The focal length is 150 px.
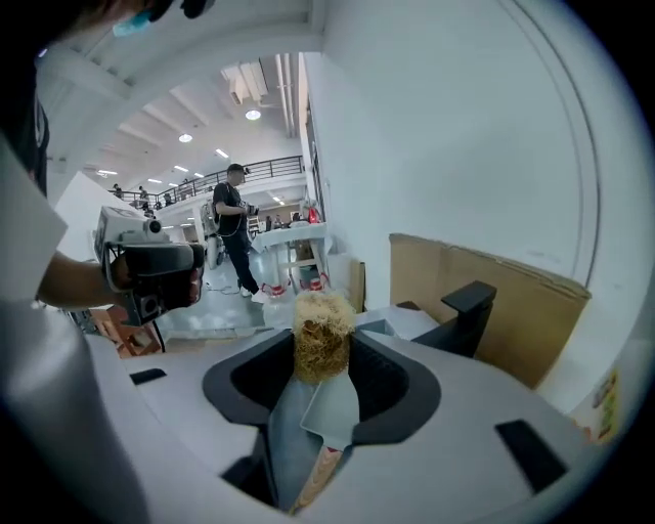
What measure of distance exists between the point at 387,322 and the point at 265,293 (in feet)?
2.676

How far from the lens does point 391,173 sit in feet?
1.807

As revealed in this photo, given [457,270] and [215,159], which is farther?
[215,159]

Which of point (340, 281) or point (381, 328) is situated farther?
point (340, 281)

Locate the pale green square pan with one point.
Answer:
(331, 405)

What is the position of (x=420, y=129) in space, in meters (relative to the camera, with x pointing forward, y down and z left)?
(0.344, -0.385, -0.285)

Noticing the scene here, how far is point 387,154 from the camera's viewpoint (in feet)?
1.791

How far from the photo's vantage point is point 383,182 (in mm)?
629

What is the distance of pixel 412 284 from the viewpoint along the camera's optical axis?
0.485 metres

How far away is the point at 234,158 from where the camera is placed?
5.393 metres

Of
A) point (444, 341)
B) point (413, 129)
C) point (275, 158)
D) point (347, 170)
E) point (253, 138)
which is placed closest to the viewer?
point (444, 341)

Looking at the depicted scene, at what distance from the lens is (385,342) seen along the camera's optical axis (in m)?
0.080

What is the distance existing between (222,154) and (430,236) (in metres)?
7.828

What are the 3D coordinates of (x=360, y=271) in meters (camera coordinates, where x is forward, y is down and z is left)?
(1.042, 0.104, -0.240)

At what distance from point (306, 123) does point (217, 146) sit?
3664 mm

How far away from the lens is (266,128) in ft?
15.564

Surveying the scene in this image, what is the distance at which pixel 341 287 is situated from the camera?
1.288 meters

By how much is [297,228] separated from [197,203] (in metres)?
7.457
